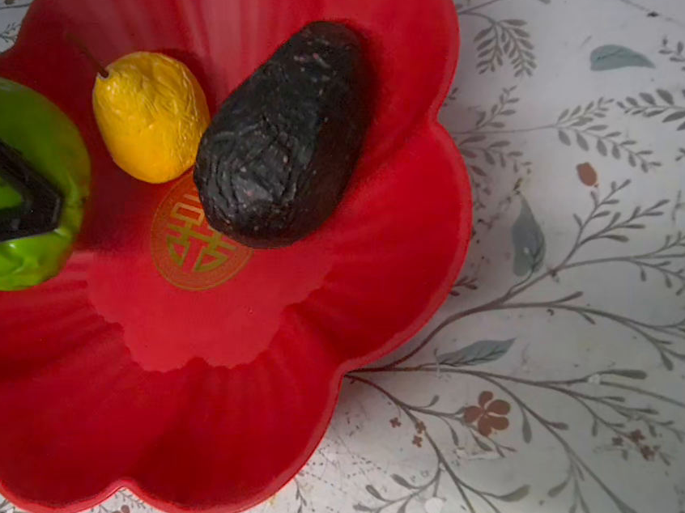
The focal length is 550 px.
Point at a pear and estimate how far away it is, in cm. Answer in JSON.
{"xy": [151, 117], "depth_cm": 23.6}
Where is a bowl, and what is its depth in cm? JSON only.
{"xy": [183, 445], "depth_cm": 21.3}
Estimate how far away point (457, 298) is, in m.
0.219
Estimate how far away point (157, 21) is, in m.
0.271
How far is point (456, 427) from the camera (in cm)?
20.9
